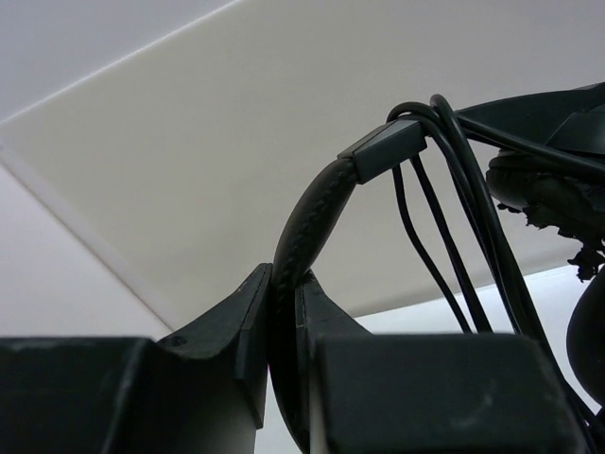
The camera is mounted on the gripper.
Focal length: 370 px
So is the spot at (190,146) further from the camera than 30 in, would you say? no
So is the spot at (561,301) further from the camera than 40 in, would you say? no
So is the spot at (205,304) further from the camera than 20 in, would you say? yes
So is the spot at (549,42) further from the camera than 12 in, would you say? yes
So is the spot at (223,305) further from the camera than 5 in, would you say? no
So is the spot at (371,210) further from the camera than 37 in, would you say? no
